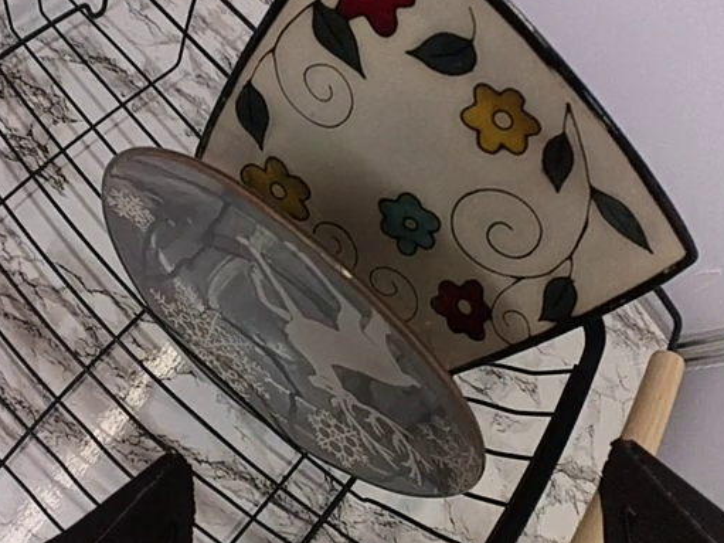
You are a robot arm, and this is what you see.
The forward distance from the fingertips along the gripper's pointing direction to the light round wooden handle is 74mm.
The gripper's remaining advance to be level with the round grey plate at (275, 319) is 115mm.
In the gripper's forward direction, the gap from the tips to the square cream floral plate at (394, 109) measures 163mm.
According to the wrist camera, the square cream floral plate at (394, 109) sits relative to the claw's center line at 44mm up.
